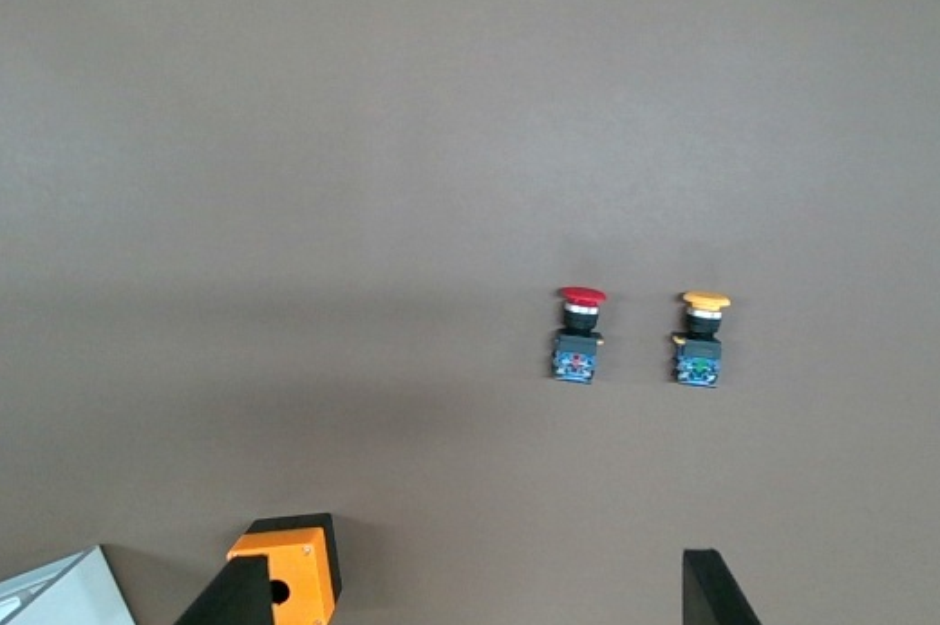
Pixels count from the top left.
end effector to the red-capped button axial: 0.422 m
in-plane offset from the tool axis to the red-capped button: 0.063 m right, then 0.022 m up
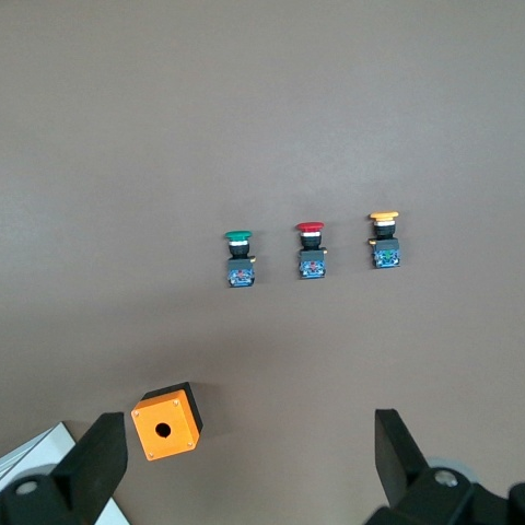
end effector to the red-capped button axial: 0.435 m
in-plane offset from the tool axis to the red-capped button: 0.053 m right, then 0.062 m up
